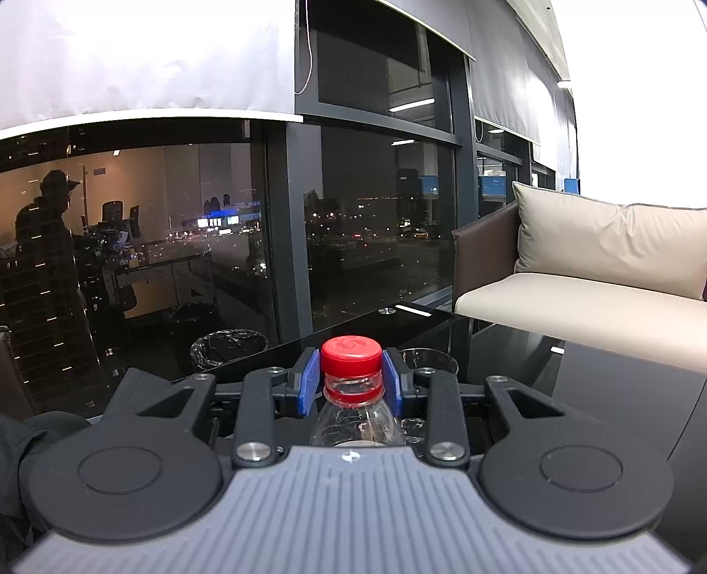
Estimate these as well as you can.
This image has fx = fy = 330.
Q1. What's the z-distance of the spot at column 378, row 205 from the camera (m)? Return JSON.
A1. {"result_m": 2.012}

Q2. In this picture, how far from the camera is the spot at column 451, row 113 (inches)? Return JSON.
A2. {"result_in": 90.4}

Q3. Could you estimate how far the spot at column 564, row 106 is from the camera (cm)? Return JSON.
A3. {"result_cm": 377.6}

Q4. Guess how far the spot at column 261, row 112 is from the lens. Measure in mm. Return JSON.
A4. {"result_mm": 1167}

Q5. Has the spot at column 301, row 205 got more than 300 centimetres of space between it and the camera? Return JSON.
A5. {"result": false}

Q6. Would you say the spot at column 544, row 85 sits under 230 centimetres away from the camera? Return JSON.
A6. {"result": false}

